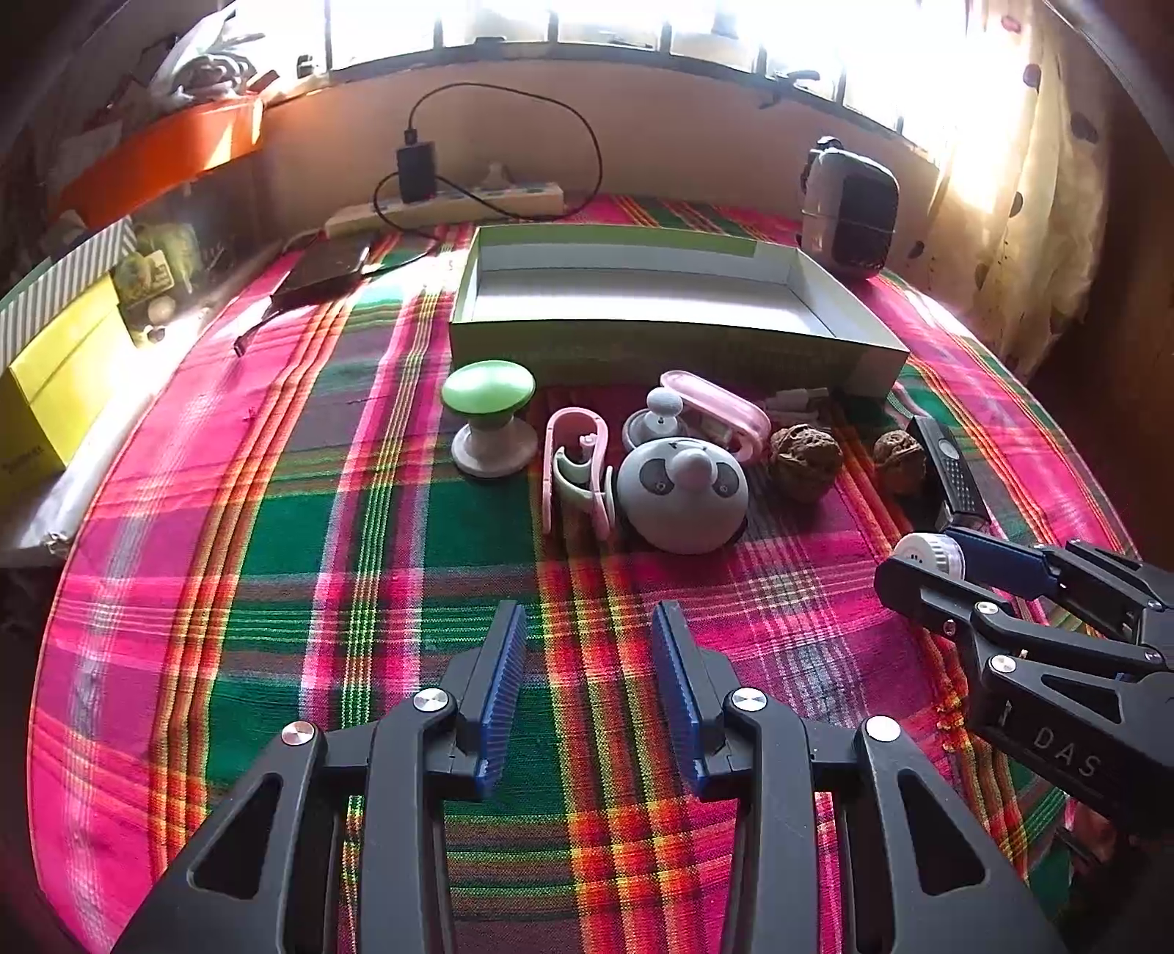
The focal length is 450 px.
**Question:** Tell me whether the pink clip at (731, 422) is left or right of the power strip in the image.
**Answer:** Right.

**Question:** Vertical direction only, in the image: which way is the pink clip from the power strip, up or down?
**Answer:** Down.

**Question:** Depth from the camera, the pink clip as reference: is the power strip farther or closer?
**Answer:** Farther.

